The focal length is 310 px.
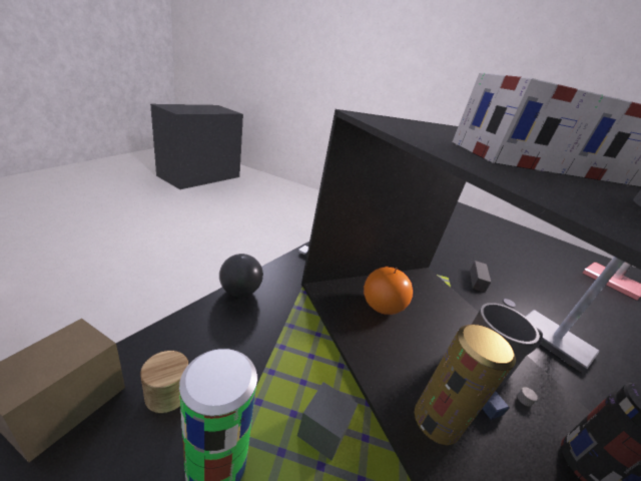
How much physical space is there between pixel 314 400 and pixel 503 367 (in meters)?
0.180

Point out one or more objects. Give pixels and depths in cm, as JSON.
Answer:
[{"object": "cylinder", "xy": [162, 380], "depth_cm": 30.5}, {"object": "block", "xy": [480, 277], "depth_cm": 62.3}, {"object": "can", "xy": [216, 415], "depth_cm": 20.3}, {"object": "cap", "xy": [527, 397], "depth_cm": 39.7}]

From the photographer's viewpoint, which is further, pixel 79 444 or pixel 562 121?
pixel 79 444

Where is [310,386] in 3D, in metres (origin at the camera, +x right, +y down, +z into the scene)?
(-0.012, 0.177, 0.377)

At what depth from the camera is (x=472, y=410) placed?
302mm

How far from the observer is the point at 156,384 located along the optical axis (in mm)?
301

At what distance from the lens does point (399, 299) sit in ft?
1.526

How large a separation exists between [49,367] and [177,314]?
0.170 meters

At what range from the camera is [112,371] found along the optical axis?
0.311m

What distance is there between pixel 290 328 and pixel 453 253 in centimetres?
48.5

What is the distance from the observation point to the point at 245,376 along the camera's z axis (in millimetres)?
225

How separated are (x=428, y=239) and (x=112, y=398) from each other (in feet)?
1.771

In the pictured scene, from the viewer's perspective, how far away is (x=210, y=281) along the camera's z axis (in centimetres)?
177.9

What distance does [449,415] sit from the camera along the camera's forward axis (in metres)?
0.313

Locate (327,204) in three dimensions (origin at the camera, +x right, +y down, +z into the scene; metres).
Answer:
(0.010, -0.053, 0.466)

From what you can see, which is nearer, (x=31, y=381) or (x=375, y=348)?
(x=31, y=381)

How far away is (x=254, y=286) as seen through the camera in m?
0.465

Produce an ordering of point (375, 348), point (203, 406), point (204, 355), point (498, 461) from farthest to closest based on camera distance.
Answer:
1. point (375, 348)
2. point (498, 461)
3. point (204, 355)
4. point (203, 406)
